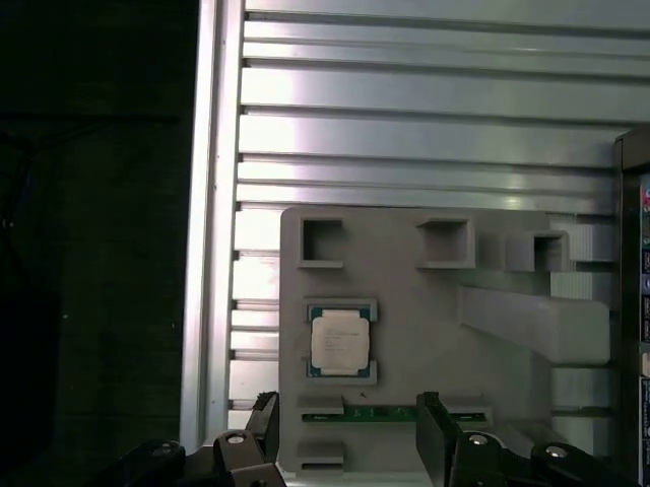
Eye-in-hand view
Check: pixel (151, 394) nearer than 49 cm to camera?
No.
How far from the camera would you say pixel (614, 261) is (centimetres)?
32.6 cm.
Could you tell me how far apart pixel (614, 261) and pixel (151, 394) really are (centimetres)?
115.5 cm.
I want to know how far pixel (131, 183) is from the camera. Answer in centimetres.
115.2 cm.
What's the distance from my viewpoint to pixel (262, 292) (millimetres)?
325 mm.
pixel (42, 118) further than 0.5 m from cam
Yes.
